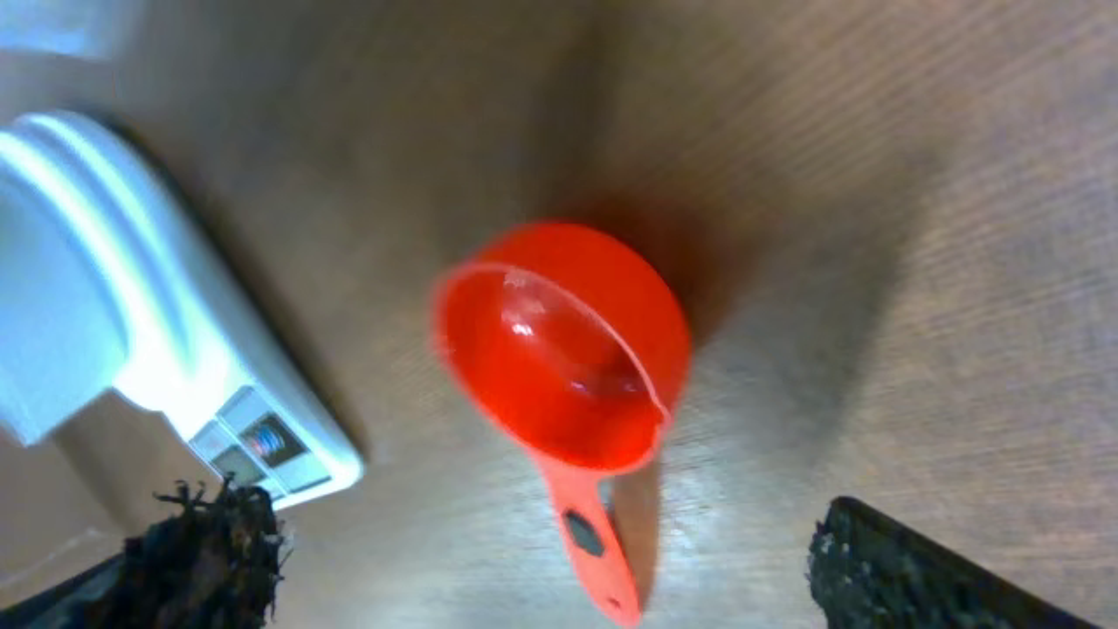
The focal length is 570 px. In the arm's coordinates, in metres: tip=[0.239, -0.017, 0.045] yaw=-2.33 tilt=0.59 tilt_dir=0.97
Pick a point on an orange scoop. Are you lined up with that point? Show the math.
Orange scoop: at (561, 325)
Where the gripper would land: (686, 359)
Offset right in the image ≈ -0.031 m
Offset up in the image ≈ 0.004 m
Image right, in the arm's axes = (cos(yaw), sin(yaw)) = (cos(-2.33), sin(-2.33)) = (-0.688, -0.725)
Image up, in the arm's axes = (-sin(yaw), cos(yaw)) = (0.725, -0.688)
Move = offset right × image right + offset up × image up = -0.031 × (-0.688, -0.725) + 0.004 × (0.725, -0.688) = (0.024, 0.020) m
Goal = tip + move = (0.239, -0.017) + (0.024, 0.020) = (0.263, 0.003) m
Distance to move = √(0.024² + 0.020²) = 0.031 m
Lined up (within 0.02 m)? 0.031 ≥ 0.02, so no
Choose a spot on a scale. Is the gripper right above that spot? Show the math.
Scale: at (130, 317)
Where the gripper would land: (686, 359)
Offset right in the image ≈ -0.231 m
Offset up in the image ≈ -0.043 m (measured parallel to the ground, though from here the point appears above the landing spot)
Image right, in the arm's axes = (cos(yaw), sin(yaw)) = (cos(-2.33), sin(-2.33)) = (-0.688, -0.725)
Image up, in the arm's axes = (-sin(yaw), cos(yaw)) = (0.725, -0.688)
Move = offset right × image right + offset up × image up = -0.231 × (-0.688, -0.725) + (-0.043) × (0.725, -0.688) = (0.128, 0.197) m
Goal = tip + move = (0.239, -0.017) + (0.128, 0.197) = (0.367, 0.180) m
Distance to move = √(0.128² + 0.197²) = 0.235 m
Lined up (within 0.02 m)? 0.235 ≥ 0.02, so no
